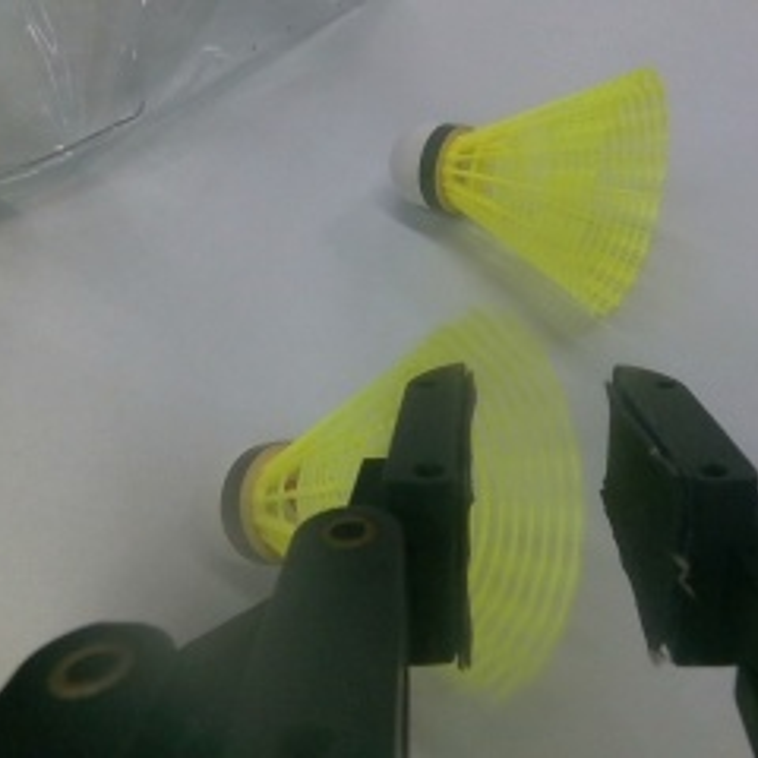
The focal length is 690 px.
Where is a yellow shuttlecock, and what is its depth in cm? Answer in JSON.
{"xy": [551, 175], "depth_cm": 17.7}
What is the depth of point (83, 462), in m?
0.170
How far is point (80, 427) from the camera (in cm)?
17.5
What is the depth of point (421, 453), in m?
0.082
